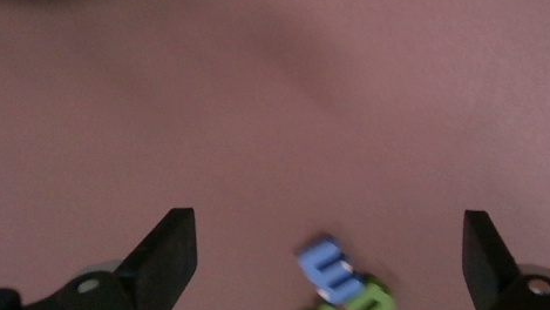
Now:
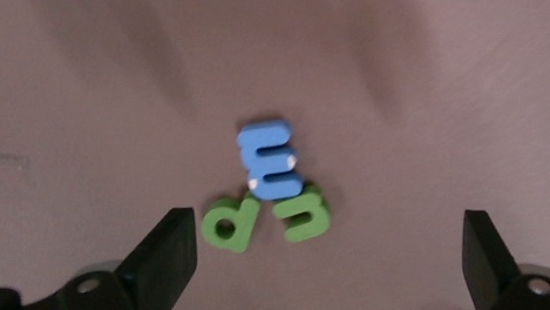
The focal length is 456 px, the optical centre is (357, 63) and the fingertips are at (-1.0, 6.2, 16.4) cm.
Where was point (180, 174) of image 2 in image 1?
[263, 305]
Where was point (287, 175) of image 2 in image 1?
[349, 280]
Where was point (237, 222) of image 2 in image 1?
out of view
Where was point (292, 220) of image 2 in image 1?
out of view
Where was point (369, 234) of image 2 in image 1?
[429, 298]
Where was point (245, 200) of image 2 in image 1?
[321, 308]
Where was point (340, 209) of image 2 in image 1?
[399, 289]
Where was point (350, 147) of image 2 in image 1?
[386, 237]
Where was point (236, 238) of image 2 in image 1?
out of view
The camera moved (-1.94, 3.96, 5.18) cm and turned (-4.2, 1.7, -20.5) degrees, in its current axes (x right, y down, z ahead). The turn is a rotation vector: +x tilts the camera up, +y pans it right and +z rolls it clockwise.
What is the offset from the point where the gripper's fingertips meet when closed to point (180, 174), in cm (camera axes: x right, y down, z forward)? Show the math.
Same point in image 1: (263, 305)
Lens distortion: small
With the camera's turn undone = (263, 305) rotated by (4.2, -1.7, 20.5) degrees = (181, 218)
Shift in y = 218 − 174 = 44 px
Pixels from centre = 218 − 63 = 155 px
Depth = (focal length × move down − pixels from centre × move ahead) / shift = (456 × 3.96 − 155 × 5.18) / 44 = (1805.76 − 802.9) / 44 = 1002.86 / 44 = 22.8 cm
Right of the camera = (x − centre x) × depth / focal length = (180 − 357) × 22.8 / 456 = -8.8 cm
Down from the camera = (y − centre y) × depth / focal length = (174 − 63) × 22.8 / 456 = 5.6 cm
Offset = (right, down, depth) − fingertips = (-8.8, 5.6, 22.8) − (-1.0, 6.2, 16.4) = (-7.8, -0.6, 6.4) cm
Is that point where the fingertips would close? no
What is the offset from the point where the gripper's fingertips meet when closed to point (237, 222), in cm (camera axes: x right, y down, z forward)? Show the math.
Same point in image 1: out of view, so can't triangulate
Depth by eye ≈ 21.9 cm
Right of the camera = (x − centre x) × depth / focal length = (237 − 357) × 21.9 / 456 = -5.8 cm
Down from the camera = (y − centre y) × depth / focal length = (222 − 63) × 21.9 / 456 = 7.6 cm
Offset = (right, down, depth) − fingertips = (-5.8, 7.6, 21.9) − (-1.0, 6.2, 16.4) = (-4.8, 1.4, 5.5) cm
Is that point where the fingertips would close? no
